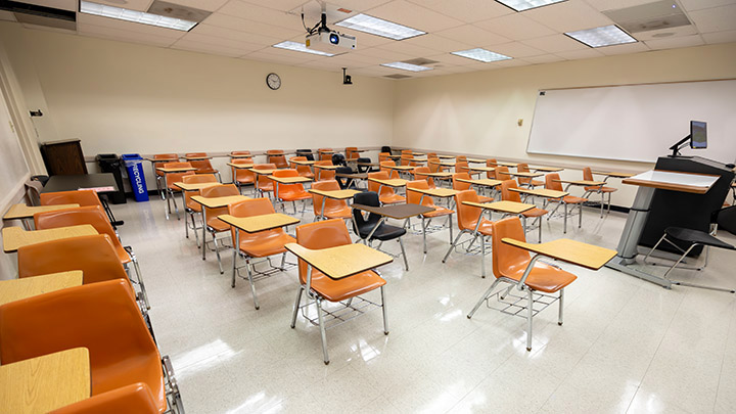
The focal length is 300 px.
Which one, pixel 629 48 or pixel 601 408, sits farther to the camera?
pixel 629 48

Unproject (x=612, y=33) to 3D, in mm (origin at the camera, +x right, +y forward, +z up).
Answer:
(3989, 4953, 2831)

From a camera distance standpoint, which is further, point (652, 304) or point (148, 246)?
point (148, 246)

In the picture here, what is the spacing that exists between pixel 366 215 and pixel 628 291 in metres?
3.07

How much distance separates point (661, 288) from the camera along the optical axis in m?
3.35

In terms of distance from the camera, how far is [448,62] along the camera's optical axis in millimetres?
7441

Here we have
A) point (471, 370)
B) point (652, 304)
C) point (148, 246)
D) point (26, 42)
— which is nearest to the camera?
point (471, 370)

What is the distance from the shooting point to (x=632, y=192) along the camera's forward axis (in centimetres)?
642

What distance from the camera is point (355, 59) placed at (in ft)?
24.2

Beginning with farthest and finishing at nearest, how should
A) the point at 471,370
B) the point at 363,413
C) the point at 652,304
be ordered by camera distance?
the point at 652,304
the point at 471,370
the point at 363,413

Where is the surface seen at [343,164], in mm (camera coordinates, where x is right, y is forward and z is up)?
(-691, 8742, 1235)

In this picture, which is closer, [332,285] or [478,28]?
[332,285]

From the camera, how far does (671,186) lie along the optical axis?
2.99 meters

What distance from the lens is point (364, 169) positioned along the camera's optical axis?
9.89 meters

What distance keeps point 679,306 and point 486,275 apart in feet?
5.93

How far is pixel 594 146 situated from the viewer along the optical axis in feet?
22.7

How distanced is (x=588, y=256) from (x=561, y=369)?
834mm

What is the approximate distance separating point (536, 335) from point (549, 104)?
6.80 metres

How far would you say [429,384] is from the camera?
2.01 m

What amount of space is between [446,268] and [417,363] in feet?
5.49

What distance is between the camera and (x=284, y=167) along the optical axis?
7.91 meters

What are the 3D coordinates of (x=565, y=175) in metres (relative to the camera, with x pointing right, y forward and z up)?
(4.88, 7.50, 0.78)

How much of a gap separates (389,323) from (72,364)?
2.05m
